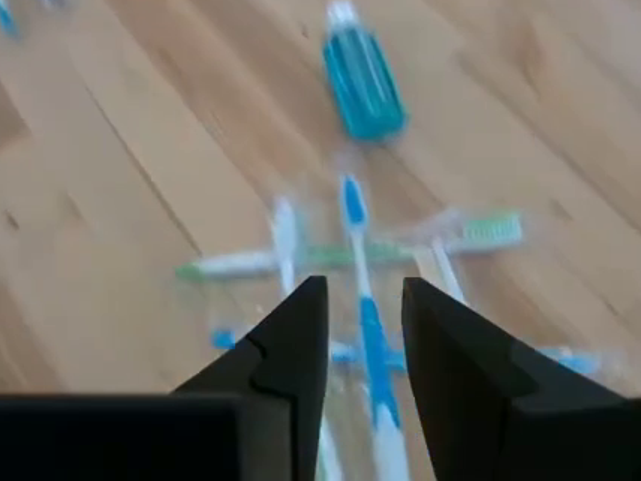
fingertips to the blue toothbrush near (x=361, y=265) along approach axis:
0.138 m
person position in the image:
Can't see any person
forward gap from the jaw tips along the gripper's pointing direction to the mouthwash bottle:
0.201 m
